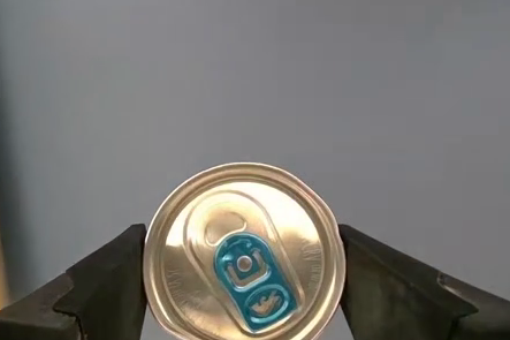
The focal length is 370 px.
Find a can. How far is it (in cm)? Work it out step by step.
Pixel: (243, 258)
Endpoints: (154, 216), (335, 307)
Size in the image = √((335 - 154)² + (307 - 216)²) = 203 px
Real size ≈ 5.0 cm
Depth = focal length × real size / size in the image = 370 × 5.0 / 203 = 9.1 cm
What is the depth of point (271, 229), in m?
0.095
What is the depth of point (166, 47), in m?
0.310
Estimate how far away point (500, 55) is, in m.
0.246
